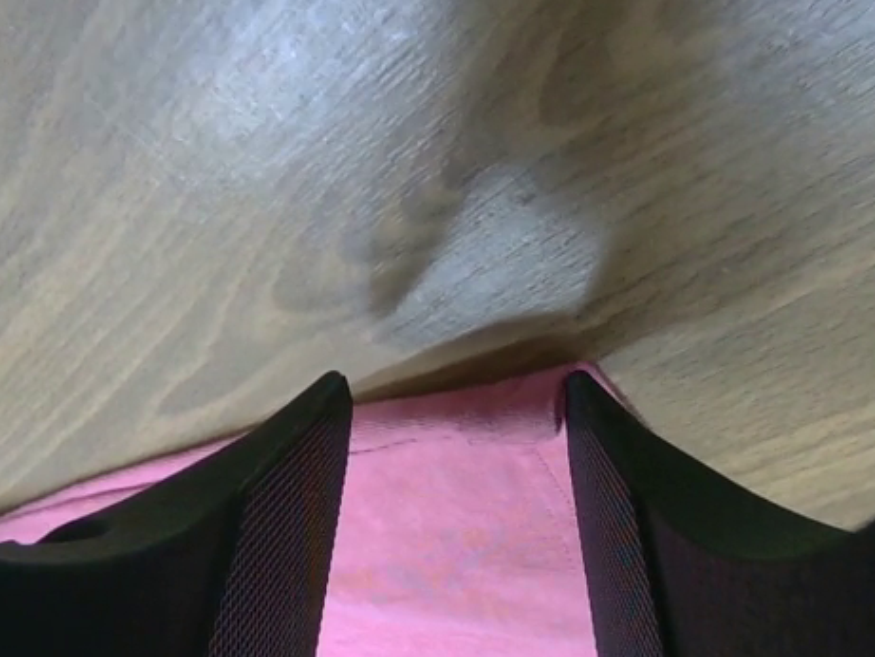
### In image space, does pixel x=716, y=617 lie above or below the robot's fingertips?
Below

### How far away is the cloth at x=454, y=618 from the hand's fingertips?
Roughly 11.7 centimetres

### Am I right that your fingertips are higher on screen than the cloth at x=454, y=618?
Yes

